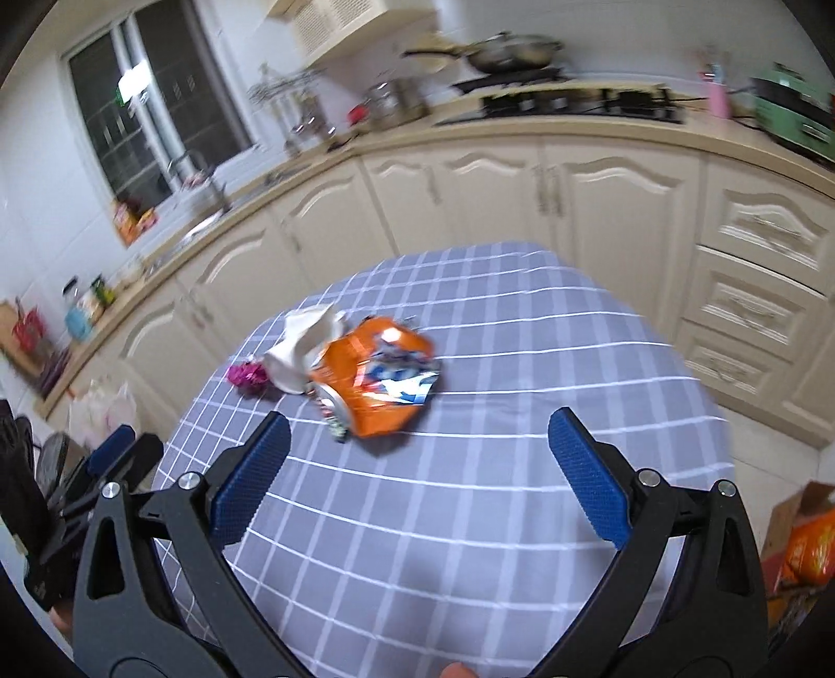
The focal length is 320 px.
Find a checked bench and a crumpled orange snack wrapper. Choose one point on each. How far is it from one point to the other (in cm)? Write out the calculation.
Checked bench: pixel (470, 522), depth ~ 17.0 cm
Crumpled orange snack wrapper: pixel (376, 384), depth ~ 25.1 cm
Offset across the image ~ 10.0 cm
Depth offset = 25.1 - 17.0 = 8.1 cm
Distance = sqrt(offset across the image**2 + depth offset**2) = sqrt(10.0**2 + 8.1**2) = 12.9 cm
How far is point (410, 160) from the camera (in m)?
1.031
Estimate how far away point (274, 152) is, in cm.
147.9
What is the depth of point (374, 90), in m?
1.241
